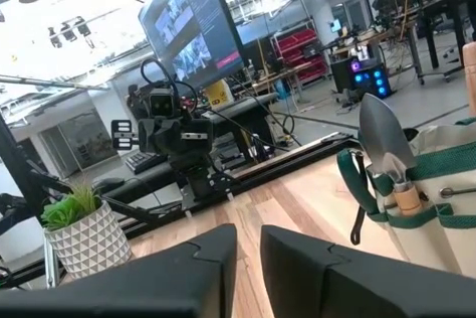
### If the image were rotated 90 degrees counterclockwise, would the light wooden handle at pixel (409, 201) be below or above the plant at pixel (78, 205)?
Above.

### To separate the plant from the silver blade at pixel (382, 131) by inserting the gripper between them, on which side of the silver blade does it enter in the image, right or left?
Left.

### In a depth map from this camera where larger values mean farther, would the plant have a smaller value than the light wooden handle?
No.

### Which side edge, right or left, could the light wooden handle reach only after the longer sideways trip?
Left.

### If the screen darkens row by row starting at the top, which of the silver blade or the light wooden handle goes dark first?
The silver blade.

